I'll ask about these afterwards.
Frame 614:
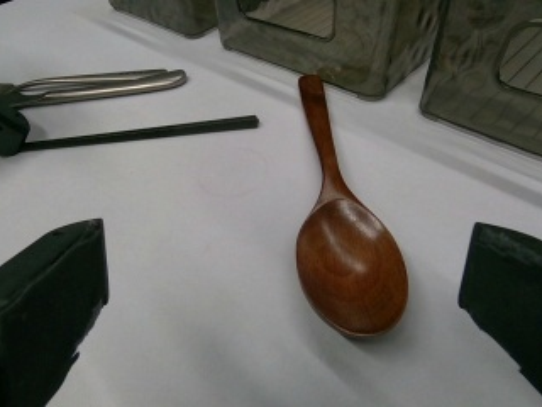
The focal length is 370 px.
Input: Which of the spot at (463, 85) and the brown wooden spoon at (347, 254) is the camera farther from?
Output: I think the spot at (463, 85).
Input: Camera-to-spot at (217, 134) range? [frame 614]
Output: Roughly 22.5 cm from the viewpoint.
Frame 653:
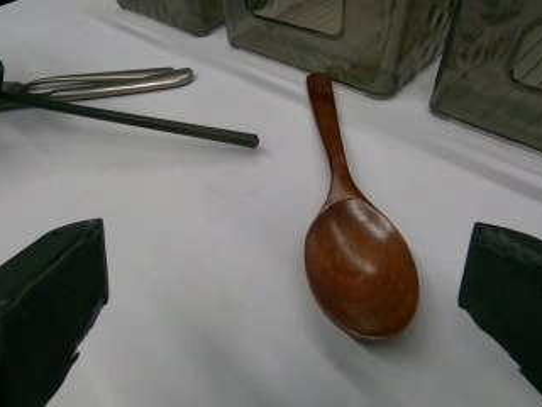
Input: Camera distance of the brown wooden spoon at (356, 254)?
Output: It's about 14.2 cm away.
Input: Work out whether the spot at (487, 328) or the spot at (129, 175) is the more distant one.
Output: I think the spot at (129, 175).
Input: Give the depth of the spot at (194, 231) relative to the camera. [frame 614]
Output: Approximately 17.6 cm.
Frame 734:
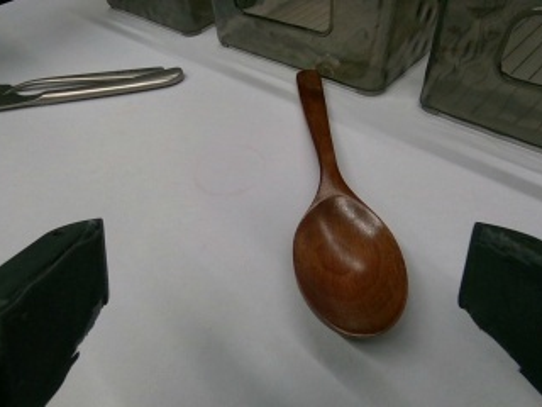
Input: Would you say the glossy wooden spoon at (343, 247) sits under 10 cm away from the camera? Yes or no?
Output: no
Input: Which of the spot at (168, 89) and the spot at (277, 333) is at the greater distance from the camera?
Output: The spot at (168, 89) lies farther out.
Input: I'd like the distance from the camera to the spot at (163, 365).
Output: It's about 13.2 cm away.
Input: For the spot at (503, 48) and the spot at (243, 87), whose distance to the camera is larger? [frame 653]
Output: The spot at (243, 87) is more distant.
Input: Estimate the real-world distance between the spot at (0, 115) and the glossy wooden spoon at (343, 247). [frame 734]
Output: Estimated: 27.7 cm.
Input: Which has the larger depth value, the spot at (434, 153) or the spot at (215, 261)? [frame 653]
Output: That's the spot at (434, 153).
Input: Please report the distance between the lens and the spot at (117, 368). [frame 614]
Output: Roughly 13.5 cm.
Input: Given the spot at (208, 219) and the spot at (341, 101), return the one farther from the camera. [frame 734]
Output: The spot at (341, 101) sits farther back.
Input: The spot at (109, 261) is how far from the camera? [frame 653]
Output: Roughly 16.8 cm.
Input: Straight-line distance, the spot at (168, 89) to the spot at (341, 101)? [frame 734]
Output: Approximately 12.3 cm.
